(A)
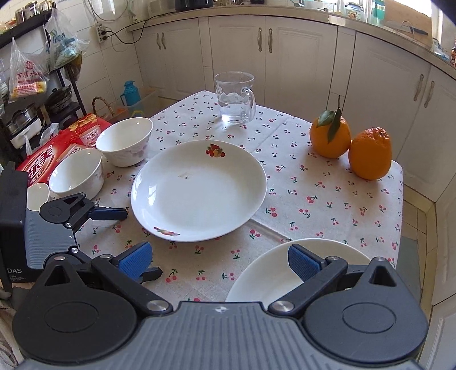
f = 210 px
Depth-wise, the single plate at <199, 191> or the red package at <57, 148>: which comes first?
the single plate
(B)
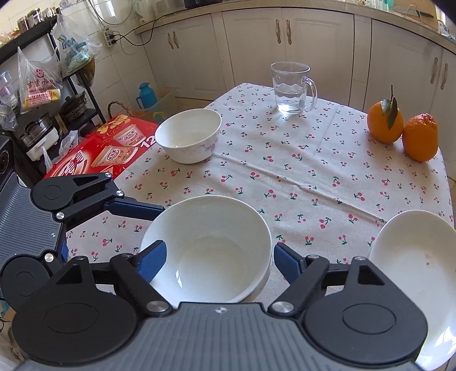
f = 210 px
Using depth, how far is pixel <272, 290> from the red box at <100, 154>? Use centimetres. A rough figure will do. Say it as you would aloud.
fifty-one centimetres
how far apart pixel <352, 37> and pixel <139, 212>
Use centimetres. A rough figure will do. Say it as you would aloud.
one hundred eleven centimetres
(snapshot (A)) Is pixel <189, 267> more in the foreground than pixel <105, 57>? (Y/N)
Y
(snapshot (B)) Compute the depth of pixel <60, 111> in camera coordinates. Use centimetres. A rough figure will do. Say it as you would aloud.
one hundred three centimetres
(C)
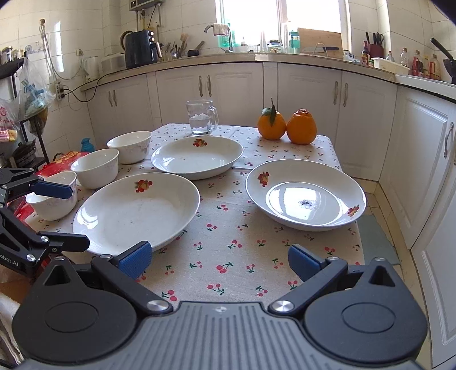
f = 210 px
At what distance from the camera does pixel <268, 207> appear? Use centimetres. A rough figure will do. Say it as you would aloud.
twenty-nine centimetres
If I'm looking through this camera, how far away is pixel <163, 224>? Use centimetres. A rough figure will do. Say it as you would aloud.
twenty-seven centimetres
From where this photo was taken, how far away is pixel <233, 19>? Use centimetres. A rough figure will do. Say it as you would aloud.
one hundred thirty-four centimetres
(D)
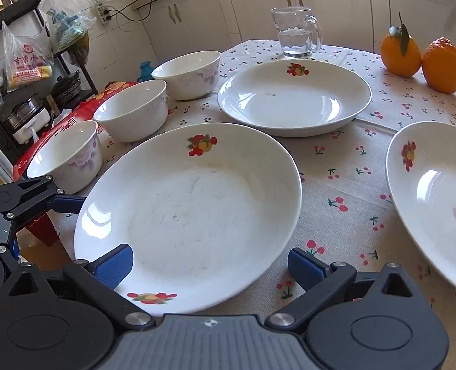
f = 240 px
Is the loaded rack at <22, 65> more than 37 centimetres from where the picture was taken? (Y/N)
Y
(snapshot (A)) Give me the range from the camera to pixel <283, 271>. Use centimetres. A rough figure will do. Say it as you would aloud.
twenty-one centimetres
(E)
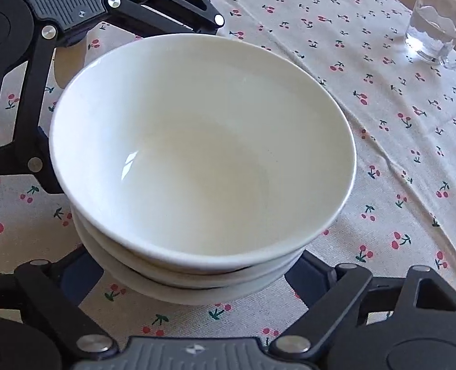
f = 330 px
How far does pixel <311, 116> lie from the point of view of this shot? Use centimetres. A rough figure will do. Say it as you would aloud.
thirteen centimetres
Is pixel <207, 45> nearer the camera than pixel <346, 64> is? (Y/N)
Y
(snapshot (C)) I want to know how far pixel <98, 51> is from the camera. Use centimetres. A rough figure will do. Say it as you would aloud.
one hundred forty-eight centimetres
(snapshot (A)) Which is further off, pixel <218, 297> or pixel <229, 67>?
pixel <229, 67>
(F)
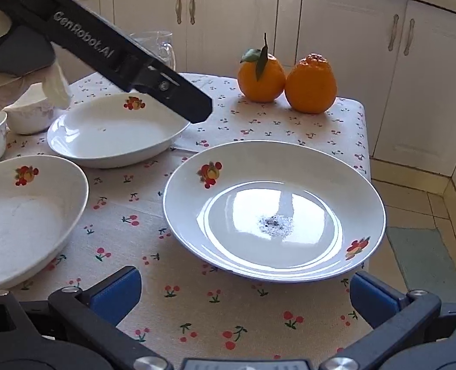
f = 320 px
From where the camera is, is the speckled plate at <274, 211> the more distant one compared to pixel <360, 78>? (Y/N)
N
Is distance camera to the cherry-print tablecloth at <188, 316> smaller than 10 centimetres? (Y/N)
N
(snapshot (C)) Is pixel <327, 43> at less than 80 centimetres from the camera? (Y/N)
N
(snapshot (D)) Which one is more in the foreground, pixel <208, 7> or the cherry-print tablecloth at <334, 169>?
the cherry-print tablecloth at <334, 169>
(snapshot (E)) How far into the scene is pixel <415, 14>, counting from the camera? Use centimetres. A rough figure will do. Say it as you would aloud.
thirty-two centimetres
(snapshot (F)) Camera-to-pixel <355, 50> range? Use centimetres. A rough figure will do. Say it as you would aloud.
one hundred five centimetres
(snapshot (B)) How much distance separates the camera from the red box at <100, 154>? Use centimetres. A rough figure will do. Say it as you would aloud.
forty-nine centimetres
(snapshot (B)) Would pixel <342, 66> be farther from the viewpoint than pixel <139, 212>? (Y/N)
Y
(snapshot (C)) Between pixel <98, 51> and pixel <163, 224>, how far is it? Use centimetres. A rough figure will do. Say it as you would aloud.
two hundred twenty-two centimetres
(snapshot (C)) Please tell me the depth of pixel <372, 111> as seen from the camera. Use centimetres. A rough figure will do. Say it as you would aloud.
ninety-five centimetres
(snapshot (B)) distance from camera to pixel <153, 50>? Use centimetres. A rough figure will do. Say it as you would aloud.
one hundred forty centimetres
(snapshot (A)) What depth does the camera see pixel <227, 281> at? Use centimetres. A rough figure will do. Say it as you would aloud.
twenty-two centimetres
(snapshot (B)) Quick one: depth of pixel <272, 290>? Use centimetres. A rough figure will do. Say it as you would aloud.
twenty centimetres
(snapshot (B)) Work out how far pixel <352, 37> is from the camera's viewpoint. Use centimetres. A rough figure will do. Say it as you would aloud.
sixty-four centimetres
